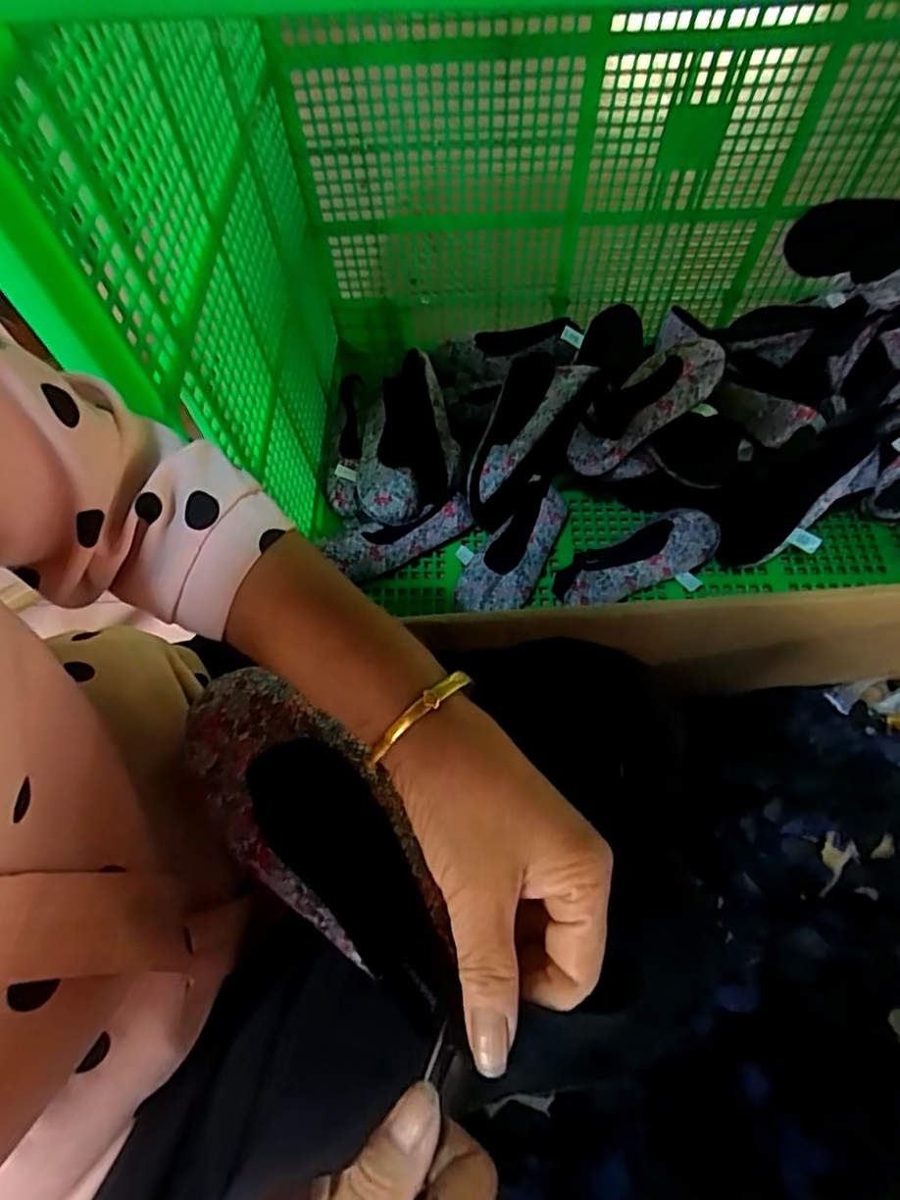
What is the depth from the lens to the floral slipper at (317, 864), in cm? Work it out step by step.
Edges: (190, 709), (456, 977)
Physical span across the view ~ 18.4 cm
Span in the image = sqrt((456 - 190)**2 + (977 - 709)**2) = 378 px
Focal length ~ 600 px
Depth = focal length * physical span / span in the image = 600 * 18.4 / 378 = 29.2 cm
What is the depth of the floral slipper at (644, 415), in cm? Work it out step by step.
Edges: (568, 462), (720, 346)
Physical span across the view ~ 24.4 cm
Span in the image = sqrt((720 - 568)**2 + (462 - 346)**2) = 191 px
Depth = focal length * physical span / span in the image = 600 * 24.4 / 191 = 76.6 cm
